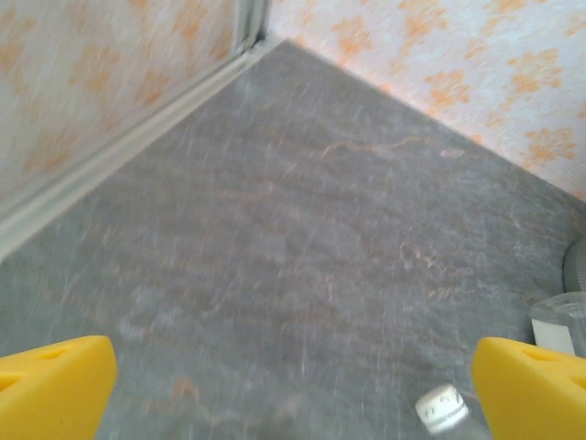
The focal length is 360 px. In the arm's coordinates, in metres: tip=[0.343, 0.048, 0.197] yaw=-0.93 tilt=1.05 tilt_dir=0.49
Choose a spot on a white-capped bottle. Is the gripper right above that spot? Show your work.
White-capped bottle: pixel (442, 410)
Where the gripper would land: (227, 418)
Error right in the picture ≈ 0.136 m
Error up in the picture ≈ 0.003 m
Picture right, in the arm's axes = (cos(yaw), sin(yaw)) = (cos(-0.93), sin(-0.93)) = (0.598, -0.802)
Picture up, in the arm's axes = (-sin(yaw), cos(yaw)) = (0.802, 0.598)
Move = error right × picture right + error up × picture up = 0.136 × (0.598, -0.802) + 0.003 × (0.802, 0.598) = (0.084, -0.107) m
Goal = tip + move = (0.343, 0.048) + (0.084, -0.107) = (0.427, -0.059) m
Length of the move = √(0.084² + (-0.107)²) = 0.136 m
Lined up (within 0.02 m)? 0.136 ≥ 0.02, so no
